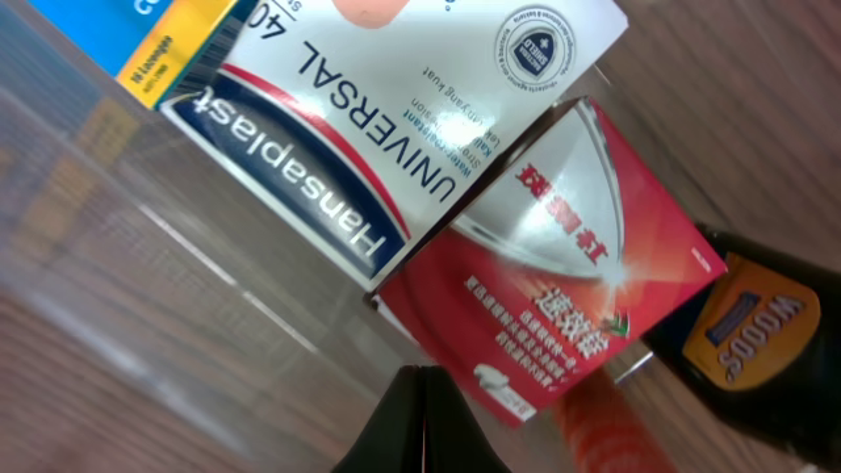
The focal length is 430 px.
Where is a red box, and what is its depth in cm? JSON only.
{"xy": [573, 255], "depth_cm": 13.0}
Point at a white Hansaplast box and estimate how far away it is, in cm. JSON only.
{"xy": [372, 96], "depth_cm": 11.5}
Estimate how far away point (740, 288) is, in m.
0.128
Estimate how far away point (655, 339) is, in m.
0.150
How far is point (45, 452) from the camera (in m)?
0.201
